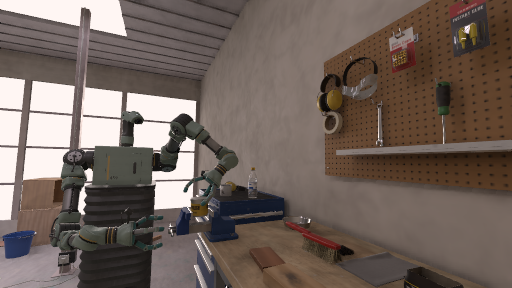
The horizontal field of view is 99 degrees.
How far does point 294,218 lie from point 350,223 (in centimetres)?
29.0

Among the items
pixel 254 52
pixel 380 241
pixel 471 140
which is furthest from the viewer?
pixel 254 52

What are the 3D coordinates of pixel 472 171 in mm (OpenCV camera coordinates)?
(618, 79, 629)

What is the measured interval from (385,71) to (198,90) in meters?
4.47

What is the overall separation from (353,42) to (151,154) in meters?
1.20

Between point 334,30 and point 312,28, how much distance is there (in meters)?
0.22

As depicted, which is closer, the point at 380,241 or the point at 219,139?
the point at 380,241

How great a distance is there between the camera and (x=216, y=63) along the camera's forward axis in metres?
3.64

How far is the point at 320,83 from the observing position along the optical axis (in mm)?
1275

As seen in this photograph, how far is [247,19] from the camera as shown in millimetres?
2414

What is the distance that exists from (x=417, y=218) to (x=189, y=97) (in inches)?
183.65

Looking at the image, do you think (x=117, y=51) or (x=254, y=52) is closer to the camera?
(x=254, y=52)

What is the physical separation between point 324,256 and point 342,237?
0.26m

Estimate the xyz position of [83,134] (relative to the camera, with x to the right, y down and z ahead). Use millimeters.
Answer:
(-3134, -173, 4003)

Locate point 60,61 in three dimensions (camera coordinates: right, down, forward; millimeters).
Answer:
(-3459, -1459, 3898)

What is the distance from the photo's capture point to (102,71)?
4151 mm

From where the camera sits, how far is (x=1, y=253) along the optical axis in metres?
2.84

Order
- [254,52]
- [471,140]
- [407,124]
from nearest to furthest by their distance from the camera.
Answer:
[471,140]
[407,124]
[254,52]

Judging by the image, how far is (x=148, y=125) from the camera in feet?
14.63

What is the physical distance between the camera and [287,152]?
61.39 inches

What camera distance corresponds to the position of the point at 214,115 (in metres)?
3.60

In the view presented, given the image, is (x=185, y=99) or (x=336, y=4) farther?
(x=185, y=99)

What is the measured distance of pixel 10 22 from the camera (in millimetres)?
2891
